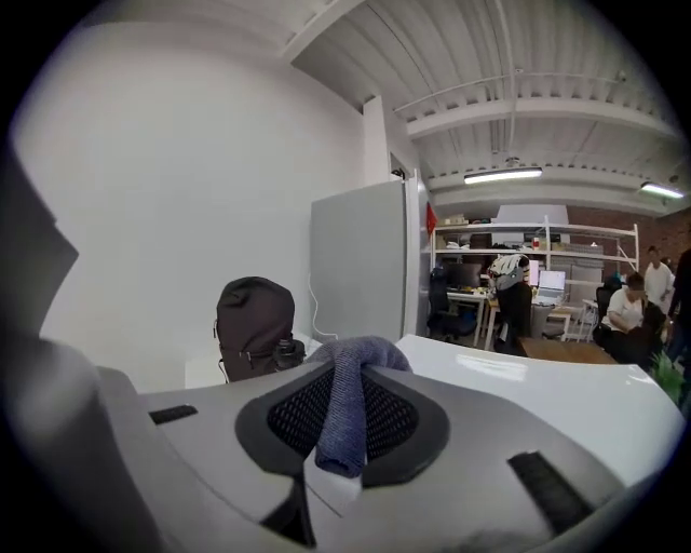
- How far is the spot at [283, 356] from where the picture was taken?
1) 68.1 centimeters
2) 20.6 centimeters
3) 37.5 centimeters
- 3) 37.5 centimeters
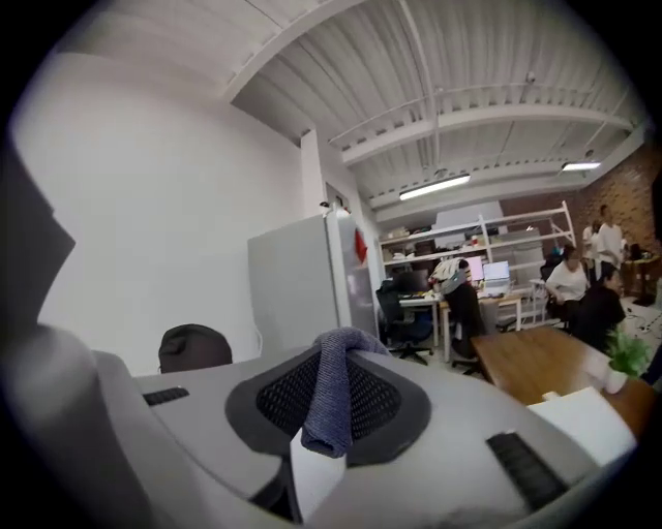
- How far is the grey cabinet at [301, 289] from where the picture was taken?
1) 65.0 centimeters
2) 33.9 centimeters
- 1) 65.0 centimeters
